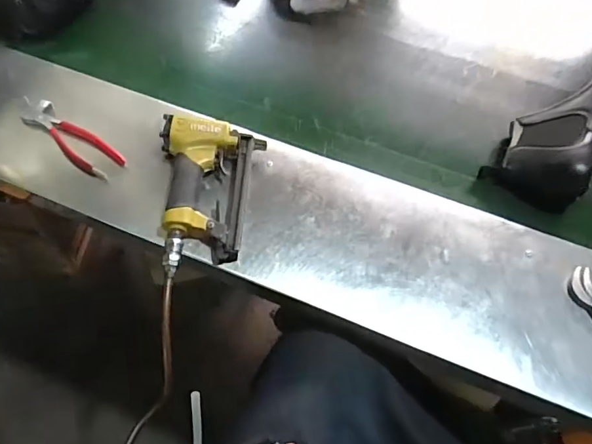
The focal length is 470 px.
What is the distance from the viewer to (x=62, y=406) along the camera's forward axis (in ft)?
3.826

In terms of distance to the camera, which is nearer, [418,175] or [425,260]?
[425,260]

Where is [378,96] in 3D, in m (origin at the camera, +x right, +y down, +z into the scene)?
(0.140, -0.217, 0.834)

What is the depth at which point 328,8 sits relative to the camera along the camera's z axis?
35.80 inches

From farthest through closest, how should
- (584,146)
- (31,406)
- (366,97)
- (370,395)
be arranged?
(31,406)
(366,97)
(584,146)
(370,395)

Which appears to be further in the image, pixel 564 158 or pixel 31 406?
pixel 31 406

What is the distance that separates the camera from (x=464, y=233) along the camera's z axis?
63.5 cm

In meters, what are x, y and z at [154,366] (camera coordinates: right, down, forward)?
(-0.384, 0.392, 1.220)

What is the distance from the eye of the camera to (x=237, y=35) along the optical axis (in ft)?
3.049

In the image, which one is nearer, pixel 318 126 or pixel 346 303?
pixel 346 303

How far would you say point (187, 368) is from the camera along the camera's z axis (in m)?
1.244

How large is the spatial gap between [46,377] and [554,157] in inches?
49.26

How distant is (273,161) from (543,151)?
1.277 feet

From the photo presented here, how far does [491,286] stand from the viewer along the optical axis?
0.606m

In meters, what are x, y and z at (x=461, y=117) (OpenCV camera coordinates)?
(0.272, -0.173, 0.811)

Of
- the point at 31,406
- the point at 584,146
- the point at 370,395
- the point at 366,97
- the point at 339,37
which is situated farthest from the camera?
the point at 31,406

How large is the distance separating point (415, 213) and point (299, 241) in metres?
0.163

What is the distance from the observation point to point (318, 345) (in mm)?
581

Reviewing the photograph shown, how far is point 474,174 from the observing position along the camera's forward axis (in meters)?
0.726

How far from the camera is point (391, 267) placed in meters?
0.605

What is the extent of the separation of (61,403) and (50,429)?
0.218 ft

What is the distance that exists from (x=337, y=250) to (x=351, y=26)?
1.748 ft

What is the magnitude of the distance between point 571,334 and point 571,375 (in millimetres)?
49
